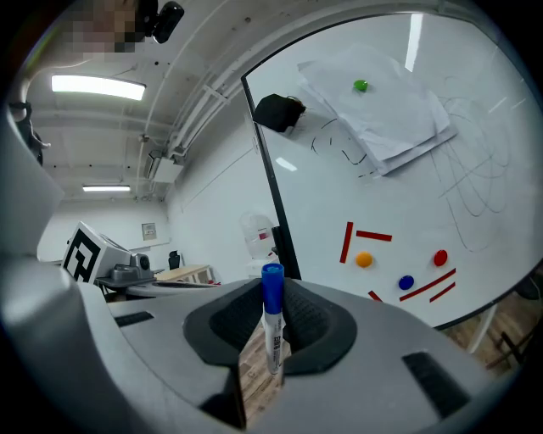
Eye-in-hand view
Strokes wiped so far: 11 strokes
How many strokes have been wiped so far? 11 strokes
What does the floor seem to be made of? It seems to be made of wood or wood-look planks.
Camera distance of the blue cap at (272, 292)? Looks like 0.098 m.
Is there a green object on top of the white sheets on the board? Yes, there is.
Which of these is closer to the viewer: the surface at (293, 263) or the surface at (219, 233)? I'd say the surface at (293, 263).
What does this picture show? A gripper holds a marker in front of a whiteboard with papers, colored magnets and red strips on it, in a white-walled room.
